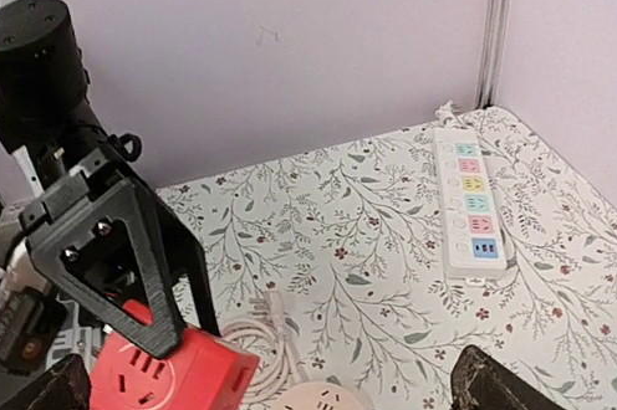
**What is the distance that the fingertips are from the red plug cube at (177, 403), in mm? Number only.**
90

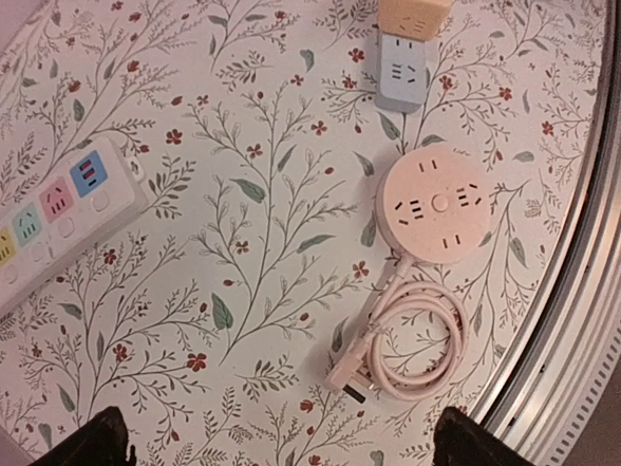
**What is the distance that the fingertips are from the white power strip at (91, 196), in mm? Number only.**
275

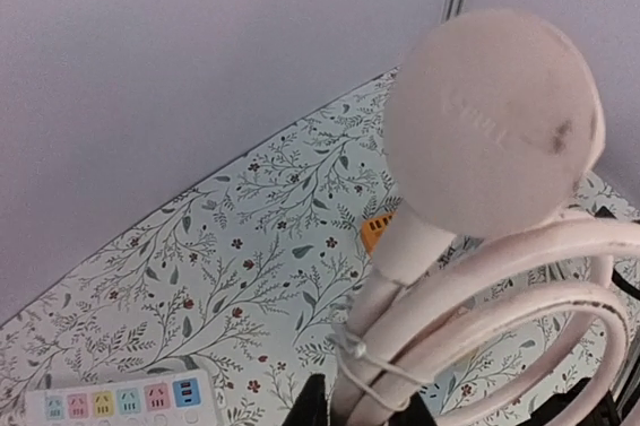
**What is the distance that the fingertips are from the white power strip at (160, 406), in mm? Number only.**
435

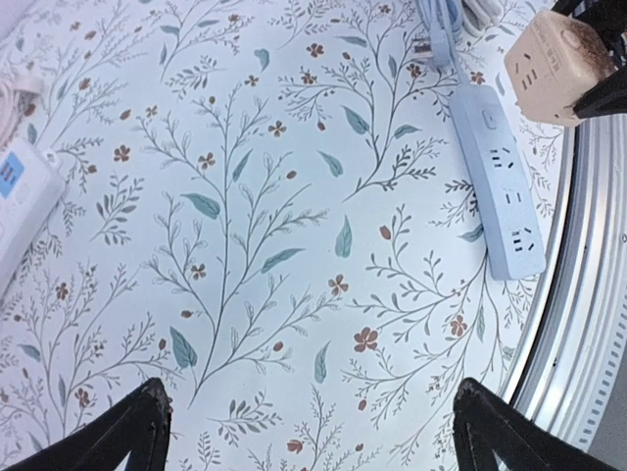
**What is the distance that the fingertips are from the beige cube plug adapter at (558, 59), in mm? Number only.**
210

